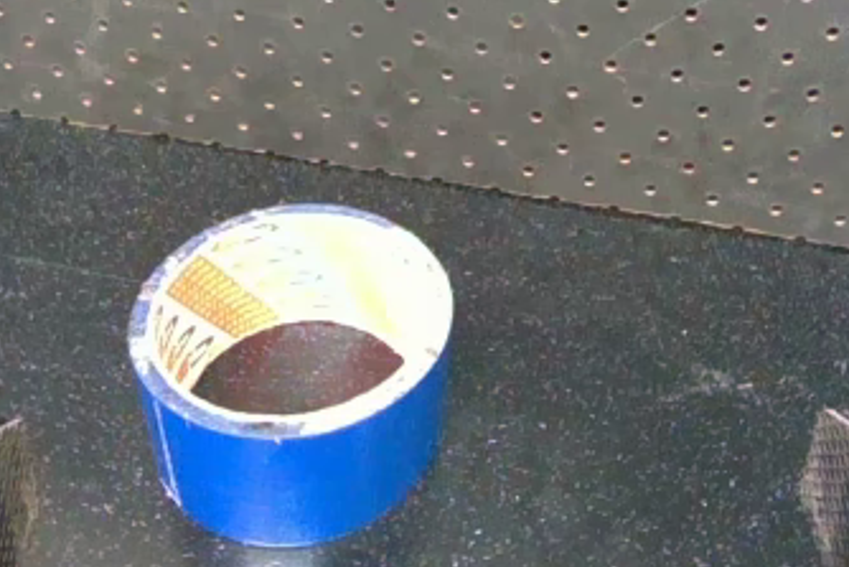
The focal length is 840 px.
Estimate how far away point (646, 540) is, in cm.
23.2
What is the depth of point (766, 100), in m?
0.316
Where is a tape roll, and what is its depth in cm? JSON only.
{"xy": [283, 479], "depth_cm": 20.9}
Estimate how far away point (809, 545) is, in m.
0.232
